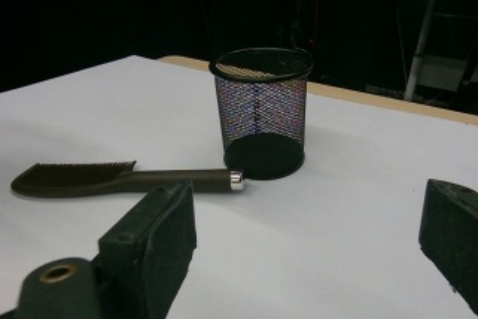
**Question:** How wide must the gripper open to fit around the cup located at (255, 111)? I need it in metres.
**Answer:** Just about 0.075 m.

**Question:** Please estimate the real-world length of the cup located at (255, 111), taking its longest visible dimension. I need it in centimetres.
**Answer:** Roughly 12.6 cm at its longest.

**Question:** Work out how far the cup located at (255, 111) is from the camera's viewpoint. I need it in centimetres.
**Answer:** Around 26.3 cm.

